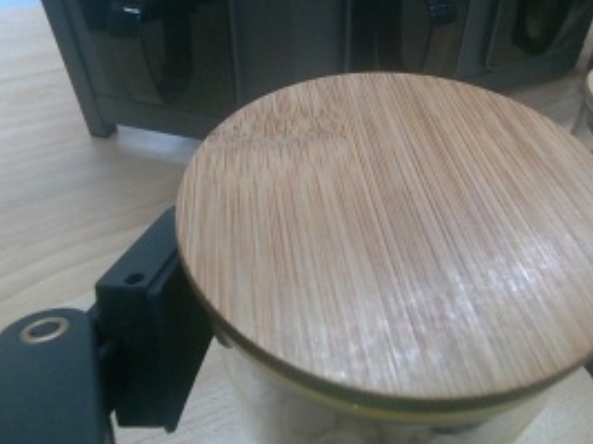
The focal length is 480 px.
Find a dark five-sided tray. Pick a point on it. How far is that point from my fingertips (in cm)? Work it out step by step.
Where the fingertips would meet: at (382, 228), depth ~ 11.4 cm
Dark five-sided tray: at (283, 5), depth ~ 20.1 cm
Ahead = object depth - fingertip depth = 20.1 - 11.4 = 8.7 cm
Right of the fingertips ~ -3.4 cm
Down from the fingertips ~ -8.7 cm
Total distance = sqrt(ahead**2 + right**2 + down**2) = sqrt(8.7**2 + (-3.4)**2 + (-8.7)**2) = 12.8 cm
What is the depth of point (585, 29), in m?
0.323
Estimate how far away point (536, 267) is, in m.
0.064
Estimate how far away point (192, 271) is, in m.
0.061
